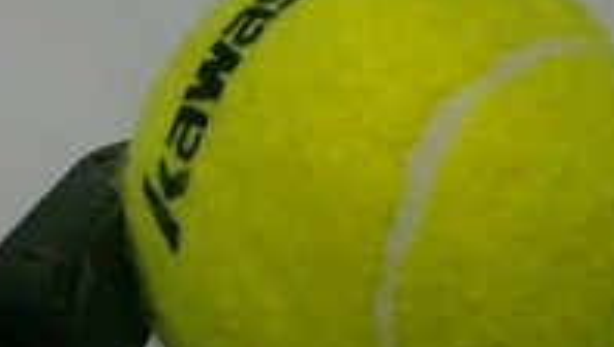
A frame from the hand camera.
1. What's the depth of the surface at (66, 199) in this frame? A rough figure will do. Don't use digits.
eight centimetres
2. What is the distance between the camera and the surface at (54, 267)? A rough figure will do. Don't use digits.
seven centimetres
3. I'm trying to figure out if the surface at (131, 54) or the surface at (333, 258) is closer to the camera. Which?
the surface at (333, 258)
